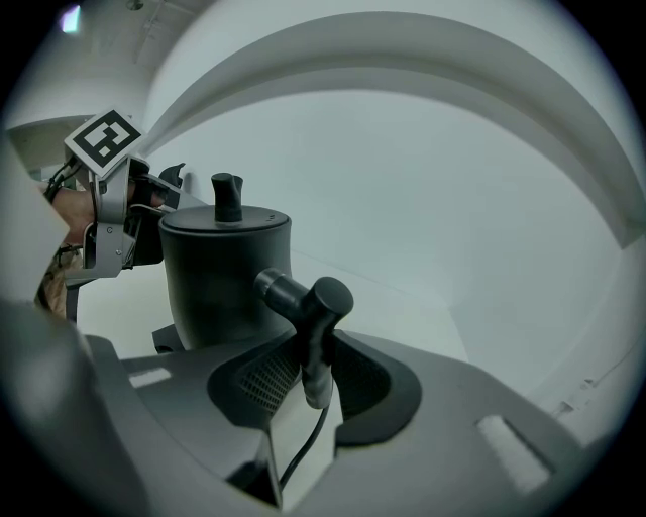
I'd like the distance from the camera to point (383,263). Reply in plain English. Point (383,263) sits 43.5 centimetres from the camera.
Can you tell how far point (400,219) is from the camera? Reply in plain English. Along the camera's viewing axis, point (400,219) is 38.1 centimetres out.
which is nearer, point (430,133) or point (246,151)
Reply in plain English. Comparing how far point (430,133) and point (246,151) are from the camera, the nearer is point (430,133).
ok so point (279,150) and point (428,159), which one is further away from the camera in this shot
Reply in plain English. Ranking point (279,150) and point (428,159) by depth, the farther comes out as point (279,150).
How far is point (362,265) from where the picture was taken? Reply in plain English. The scene depth at point (362,265) is 46.3 centimetres.
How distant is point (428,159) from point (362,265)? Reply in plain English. The actual distance between point (362,265) and point (428,159) is close to 34.9 centimetres.
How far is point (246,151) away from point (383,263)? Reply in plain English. As the crow flies, point (246,151) to point (383,263) is 66.7 centimetres.
